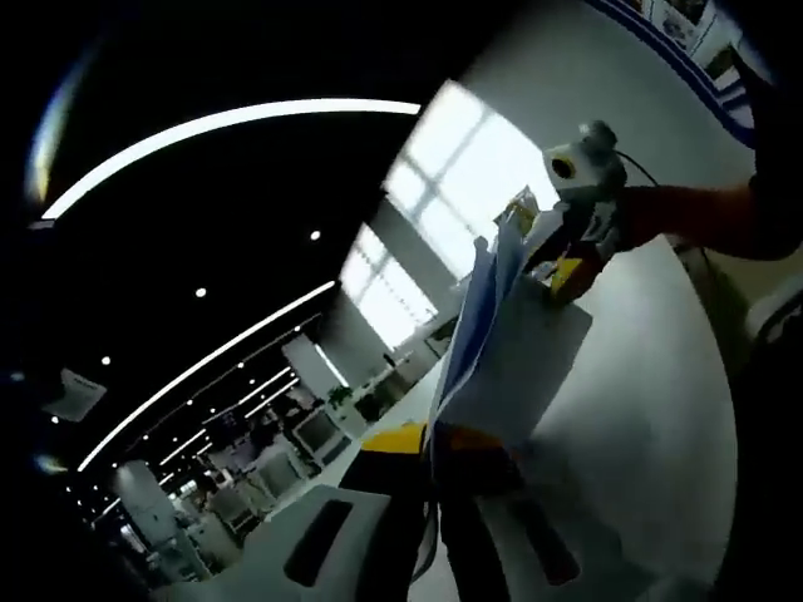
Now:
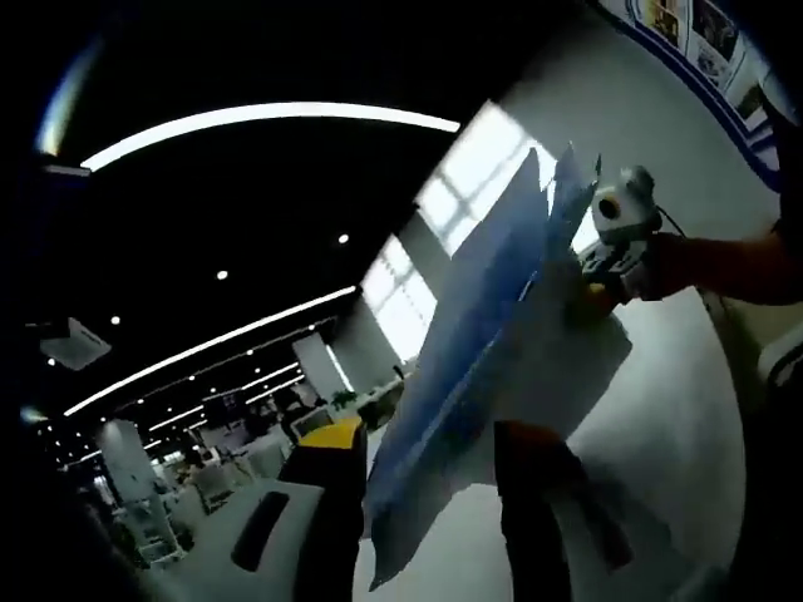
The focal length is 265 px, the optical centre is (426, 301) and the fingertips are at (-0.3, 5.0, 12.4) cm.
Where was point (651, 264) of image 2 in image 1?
[622, 223]
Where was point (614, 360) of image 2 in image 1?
[575, 336]
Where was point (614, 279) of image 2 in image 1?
[588, 248]
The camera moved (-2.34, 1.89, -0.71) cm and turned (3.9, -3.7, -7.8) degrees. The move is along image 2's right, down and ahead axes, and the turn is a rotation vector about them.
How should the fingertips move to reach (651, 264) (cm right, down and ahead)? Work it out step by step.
In image 1: (622, 223)
Lens distortion: too large to triangulate
Depth ≈ 19.0 cm
Right of the camera ≈ 22.4 cm
Down from the camera ≈ -3.8 cm
Offset = (right, down, depth) - fingertips = (22.4, -3.8, 19.0) - (-0.3, 5.0, 12.4) = (22.7, -8.8, 6.6) cm
Between the fingers? no
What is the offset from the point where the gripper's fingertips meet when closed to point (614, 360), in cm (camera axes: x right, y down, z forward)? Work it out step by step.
In image 1: (575, 336)
Lens distortion: too large to triangulate
Depth ≈ 22.1 cm
Right of the camera ≈ 19.6 cm
Down from the camera ≈ 6.2 cm
Offset = (right, down, depth) - fingertips = (19.6, 6.2, 22.1) - (-0.3, 5.0, 12.4) = (19.9, 1.2, 9.7) cm
Between the fingers? no
